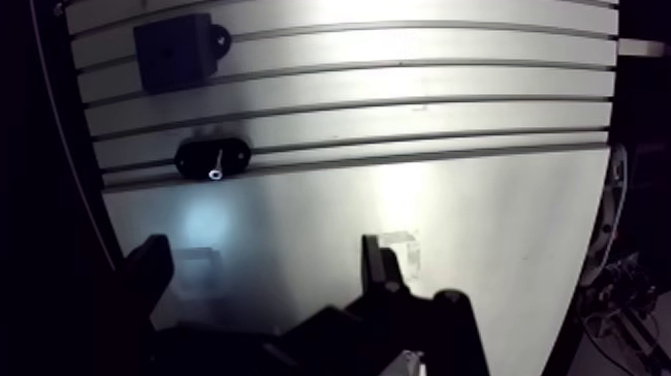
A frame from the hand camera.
Is the point at (165, 154) more than 30 centimeters from where the picture was taken? Answer: yep
Say the depth of the point at (606, 97). Answer: 50.9 centimeters
What's the distance between the point at (606, 97) and the point at (574, 224)? Answer: 22.1 centimeters
